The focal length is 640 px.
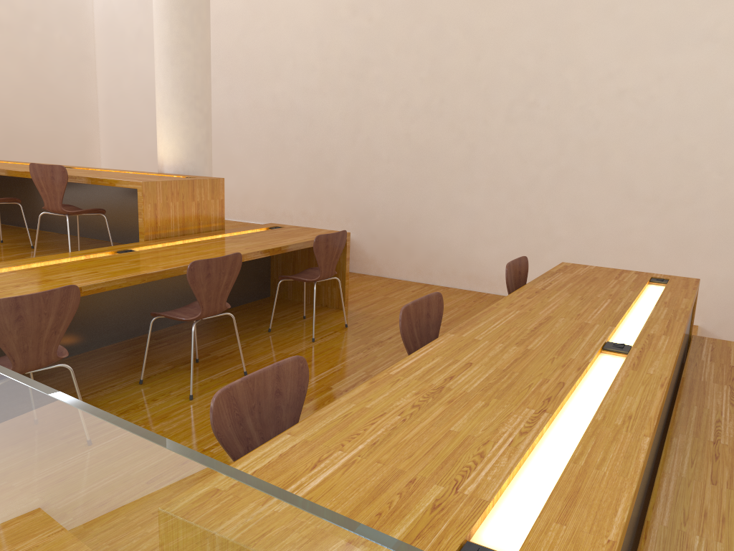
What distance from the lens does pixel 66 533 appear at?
131 cm

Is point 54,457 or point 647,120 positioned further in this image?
point 647,120

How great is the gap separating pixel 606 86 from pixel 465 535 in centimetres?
457

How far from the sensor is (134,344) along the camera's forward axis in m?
3.95

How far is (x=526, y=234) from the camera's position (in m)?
5.43

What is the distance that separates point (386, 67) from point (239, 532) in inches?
211

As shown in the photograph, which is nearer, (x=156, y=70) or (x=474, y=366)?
(x=474, y=366)

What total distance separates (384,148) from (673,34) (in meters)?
2.52

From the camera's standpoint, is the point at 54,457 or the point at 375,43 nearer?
the point at 54,457

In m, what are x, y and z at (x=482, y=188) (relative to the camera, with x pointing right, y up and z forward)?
(1.01, 0.76, 5.55)

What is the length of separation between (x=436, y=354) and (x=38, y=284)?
6.15 ft

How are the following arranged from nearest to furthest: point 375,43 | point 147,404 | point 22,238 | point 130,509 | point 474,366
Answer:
point 130,509 → point 474,366 → point 147,404 → point 22,238 → point 375,43

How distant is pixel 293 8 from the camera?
6.21 m

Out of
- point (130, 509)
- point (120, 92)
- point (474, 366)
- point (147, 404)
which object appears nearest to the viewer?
point (130, 509)

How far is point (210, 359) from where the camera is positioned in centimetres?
374

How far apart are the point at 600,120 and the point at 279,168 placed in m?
3.19

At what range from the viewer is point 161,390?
3.25 m

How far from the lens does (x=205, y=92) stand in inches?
196

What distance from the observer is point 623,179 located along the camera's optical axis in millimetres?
4973

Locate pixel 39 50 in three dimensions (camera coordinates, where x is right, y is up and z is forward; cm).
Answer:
(-365, 251, 709)

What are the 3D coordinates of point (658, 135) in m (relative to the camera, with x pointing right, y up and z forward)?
(2.20, 1.06, 4.80)

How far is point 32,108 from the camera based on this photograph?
7112 mm

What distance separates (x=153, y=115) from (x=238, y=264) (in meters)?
4.78
